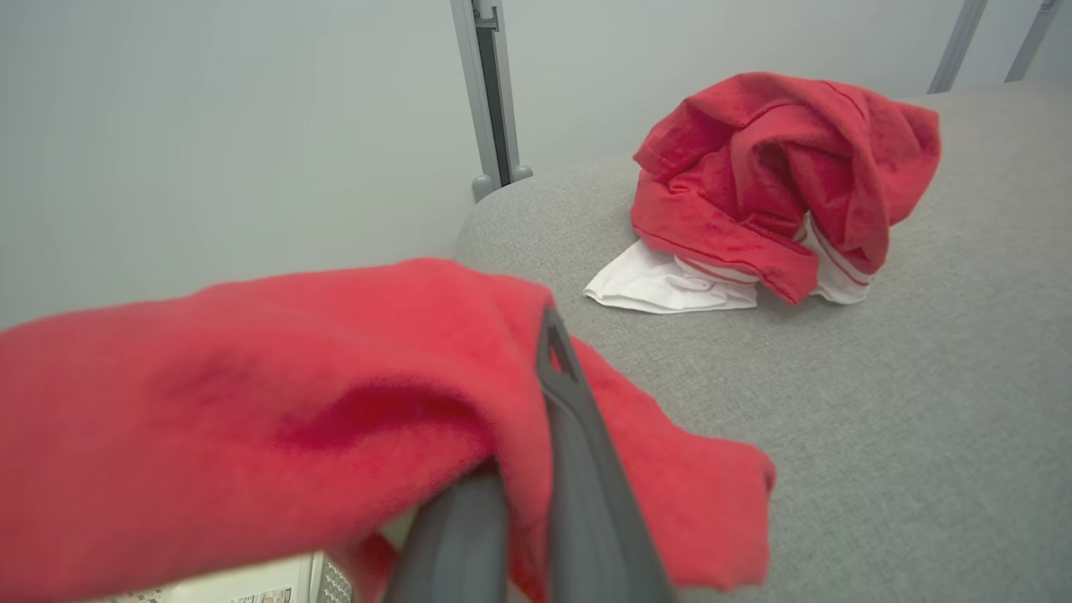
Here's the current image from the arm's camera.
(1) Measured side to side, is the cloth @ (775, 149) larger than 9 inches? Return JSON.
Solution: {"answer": false}
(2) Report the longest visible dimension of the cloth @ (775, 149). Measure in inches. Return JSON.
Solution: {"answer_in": 6.4}
